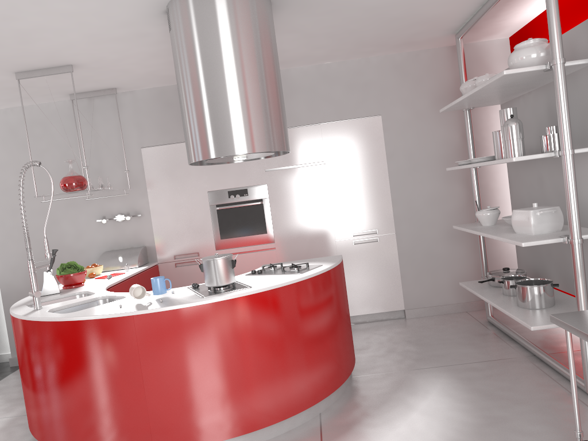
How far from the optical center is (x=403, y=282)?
5069mm

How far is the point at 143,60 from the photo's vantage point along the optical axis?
4085 mm

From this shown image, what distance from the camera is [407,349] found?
13.7 feet

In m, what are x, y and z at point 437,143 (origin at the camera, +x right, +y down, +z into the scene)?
(1.41, -0.75, 4.98)

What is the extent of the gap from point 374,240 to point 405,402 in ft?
6.86

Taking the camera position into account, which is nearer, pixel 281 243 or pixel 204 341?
pixel 204 341

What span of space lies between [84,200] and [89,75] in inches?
53.7

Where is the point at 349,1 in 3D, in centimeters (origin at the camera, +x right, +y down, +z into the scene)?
(37, -145, 337)

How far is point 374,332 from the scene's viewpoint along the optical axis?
4759mm

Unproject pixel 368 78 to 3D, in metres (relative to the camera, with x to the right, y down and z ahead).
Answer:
(0.72, -1.39, 4.96)

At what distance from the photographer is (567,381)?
3.19 metres

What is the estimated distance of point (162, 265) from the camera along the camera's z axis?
513 cm

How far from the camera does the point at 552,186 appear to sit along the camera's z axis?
3779mm

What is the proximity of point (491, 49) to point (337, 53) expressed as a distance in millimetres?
1524

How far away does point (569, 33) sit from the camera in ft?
10.8

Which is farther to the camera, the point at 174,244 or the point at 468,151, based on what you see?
the point at 174,244

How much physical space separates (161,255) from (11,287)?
5.18ft

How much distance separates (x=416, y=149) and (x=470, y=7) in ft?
4.82

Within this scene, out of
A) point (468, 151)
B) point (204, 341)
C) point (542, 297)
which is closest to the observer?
point (204, 341)

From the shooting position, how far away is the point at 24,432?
138 inches

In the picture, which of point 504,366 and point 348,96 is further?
point 348,96

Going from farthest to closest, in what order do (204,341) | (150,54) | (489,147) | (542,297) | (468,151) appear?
(489,147), (468,151), (150,54), (542,297), (204,341)

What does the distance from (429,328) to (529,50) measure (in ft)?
8.43
